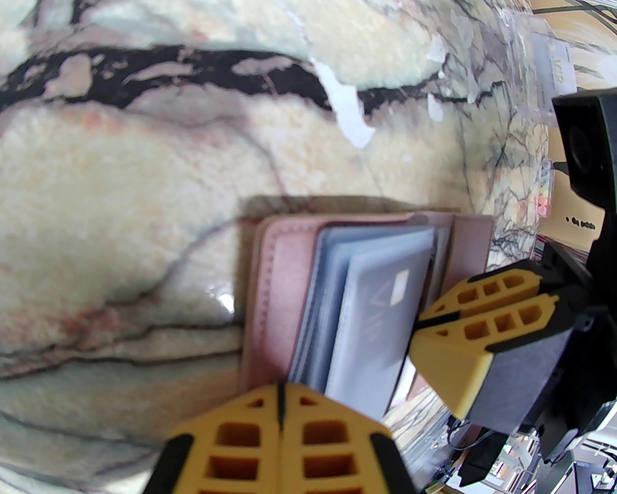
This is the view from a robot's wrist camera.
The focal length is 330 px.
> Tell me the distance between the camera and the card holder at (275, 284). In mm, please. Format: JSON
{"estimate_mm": 76}
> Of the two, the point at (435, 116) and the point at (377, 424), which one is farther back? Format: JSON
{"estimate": "point at (435, 116)"}
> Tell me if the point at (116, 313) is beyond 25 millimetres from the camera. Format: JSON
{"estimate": true}
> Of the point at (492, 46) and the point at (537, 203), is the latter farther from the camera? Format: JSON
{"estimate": true}
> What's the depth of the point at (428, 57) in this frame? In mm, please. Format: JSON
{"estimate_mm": 107}
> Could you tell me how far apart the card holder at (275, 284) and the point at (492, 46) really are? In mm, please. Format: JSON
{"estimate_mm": 231}
